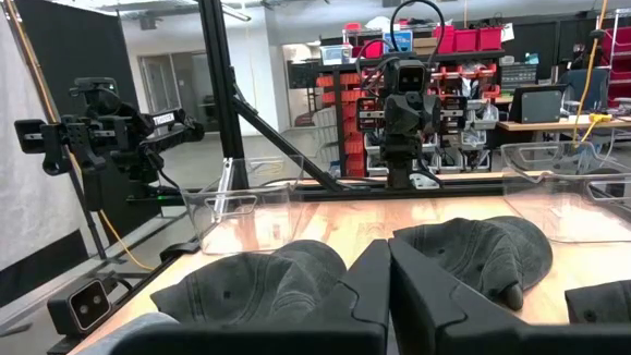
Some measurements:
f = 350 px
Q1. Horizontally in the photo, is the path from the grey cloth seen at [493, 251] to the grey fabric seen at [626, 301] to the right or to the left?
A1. right

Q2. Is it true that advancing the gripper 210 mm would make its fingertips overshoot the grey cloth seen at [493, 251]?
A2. no

